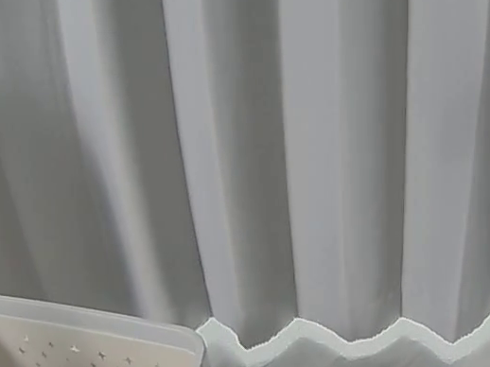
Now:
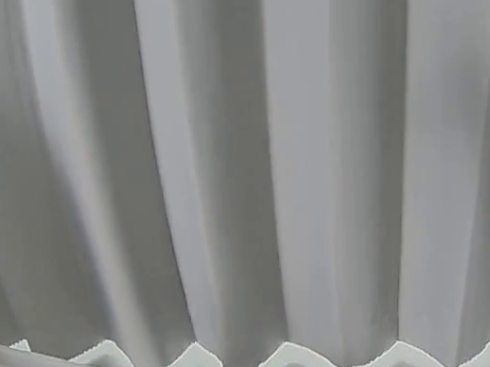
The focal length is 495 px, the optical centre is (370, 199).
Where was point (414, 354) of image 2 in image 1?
[416, 329]
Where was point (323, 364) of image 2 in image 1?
[331, 338]
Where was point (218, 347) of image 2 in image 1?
[234, 319]
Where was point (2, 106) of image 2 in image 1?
[38, 96]
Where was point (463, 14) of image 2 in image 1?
[459, 15]
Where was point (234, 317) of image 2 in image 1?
[249, 289]
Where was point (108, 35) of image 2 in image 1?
[140, 32]
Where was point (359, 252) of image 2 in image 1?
[366, 230]
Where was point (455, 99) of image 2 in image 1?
[452, 91]
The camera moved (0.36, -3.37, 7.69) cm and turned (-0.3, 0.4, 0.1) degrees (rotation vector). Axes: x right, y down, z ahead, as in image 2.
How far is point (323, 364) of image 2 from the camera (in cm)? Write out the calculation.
Match in image 1: (331, 338)
Lens distortion: too large to triangulate
Depth by eye ≈ 90.7 cm
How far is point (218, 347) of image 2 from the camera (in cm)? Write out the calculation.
Match in image 1: (234, 319)
Lens distortion: too large to triangulate
Depth by eye ≈ 83.4 cm
